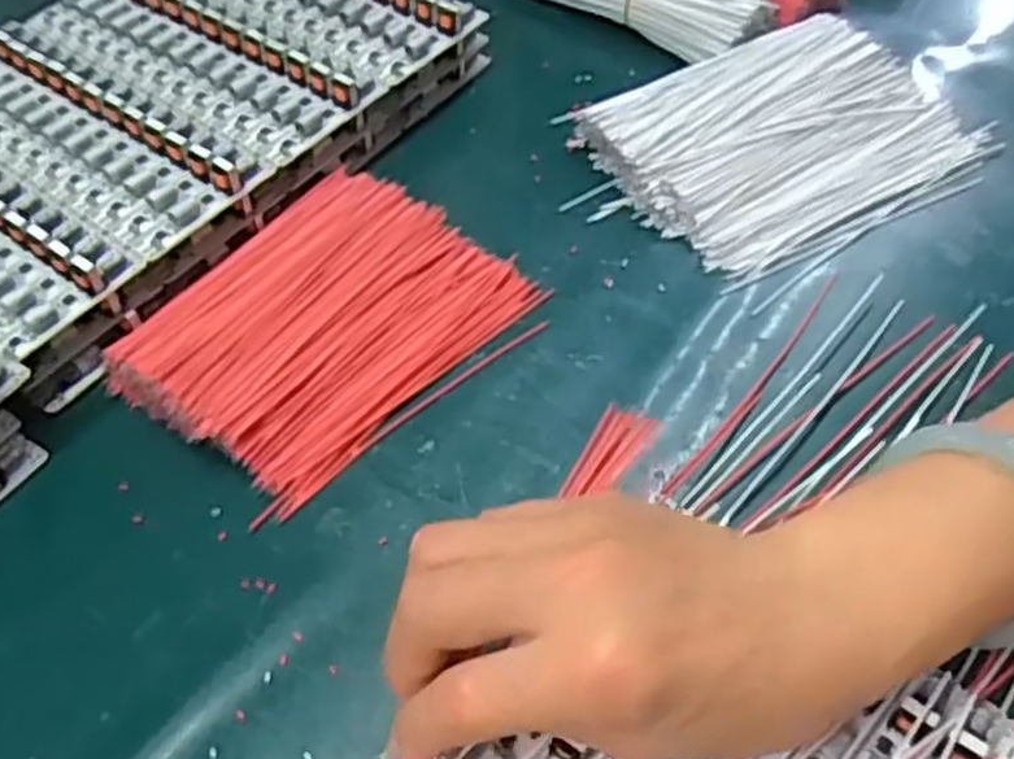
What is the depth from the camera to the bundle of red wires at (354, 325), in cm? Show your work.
Edge pixels: (181, 433), (443, 210)
Physical size parallel to the image plane ~ 14.3 cm
Size in pixels = sqrt((443 - 181)**2 + (433 - 210)**2) = 344 px
Focal length ~ 900 px
Distance from the camera = focal length * physical size / size in pixels = 900 * 14.3 / 344 = 37.4 cm
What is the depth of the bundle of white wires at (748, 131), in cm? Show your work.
Edge pixels: (605, 213), (933, 85)
Physical size parallel to the image plane ~ 16.4 cm
Size in pixels = sqrt((933 - 605)**2 + (213 - 85)**2) = 352 px
Distance from the camera = focal length * physical size / size in pixels = 900 * 16.4 / 352 = 41.9 cm
